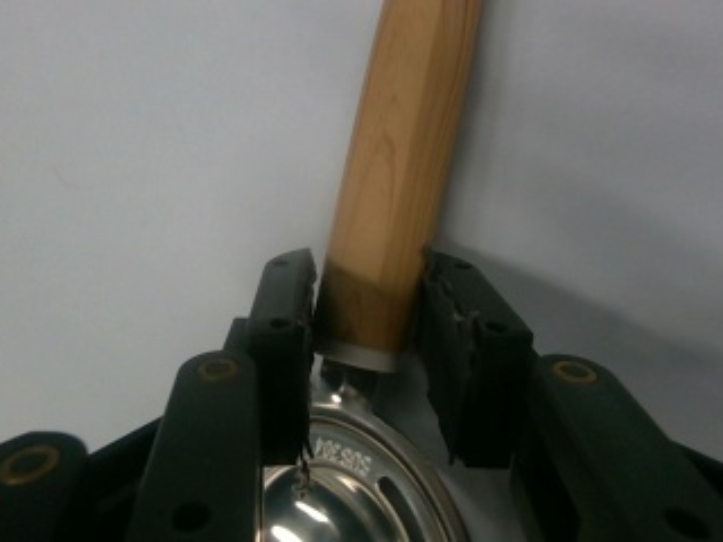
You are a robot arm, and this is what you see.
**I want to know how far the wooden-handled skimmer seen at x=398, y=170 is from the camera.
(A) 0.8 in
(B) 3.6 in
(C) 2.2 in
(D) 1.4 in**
(B)

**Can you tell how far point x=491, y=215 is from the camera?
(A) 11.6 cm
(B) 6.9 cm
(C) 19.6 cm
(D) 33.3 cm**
(A)

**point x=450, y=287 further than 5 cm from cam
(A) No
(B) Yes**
(B)

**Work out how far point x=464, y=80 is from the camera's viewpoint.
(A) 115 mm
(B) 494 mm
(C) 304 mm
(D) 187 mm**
(A)

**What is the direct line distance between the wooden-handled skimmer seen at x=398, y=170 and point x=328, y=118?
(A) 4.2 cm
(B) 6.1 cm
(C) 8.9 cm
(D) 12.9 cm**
(A)

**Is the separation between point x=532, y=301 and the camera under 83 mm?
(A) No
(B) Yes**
(A)

